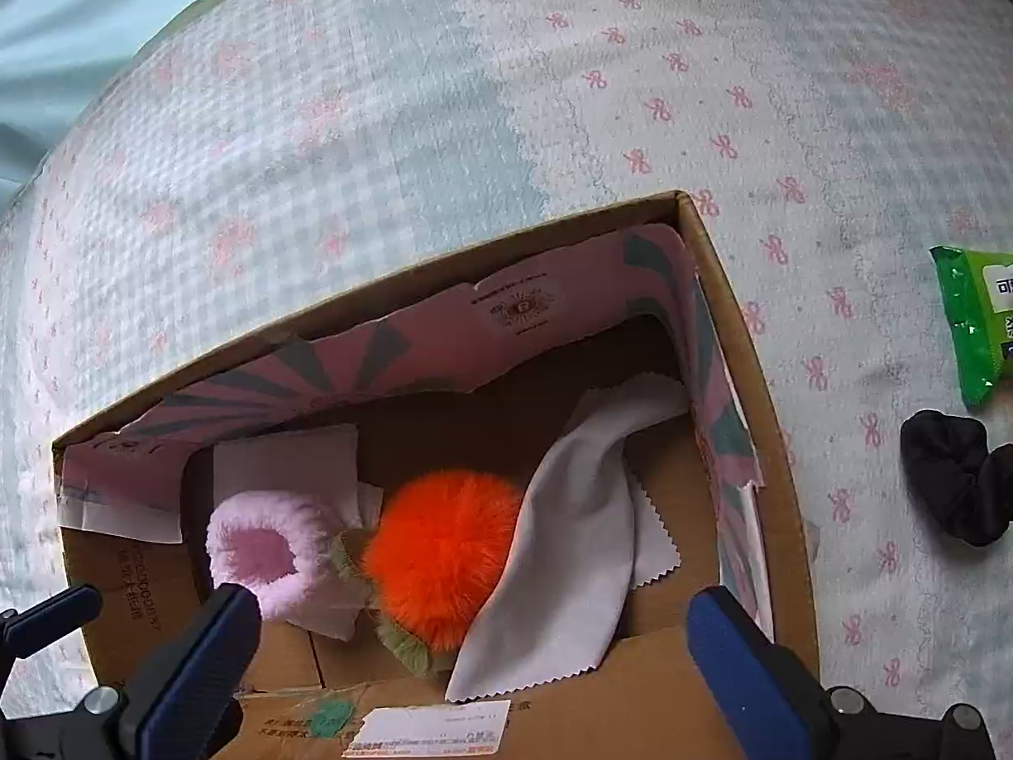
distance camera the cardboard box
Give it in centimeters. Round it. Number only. 14
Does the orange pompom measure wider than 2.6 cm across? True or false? True.
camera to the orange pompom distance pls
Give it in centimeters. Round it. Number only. 18
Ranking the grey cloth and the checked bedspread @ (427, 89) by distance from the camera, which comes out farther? checked bedspread
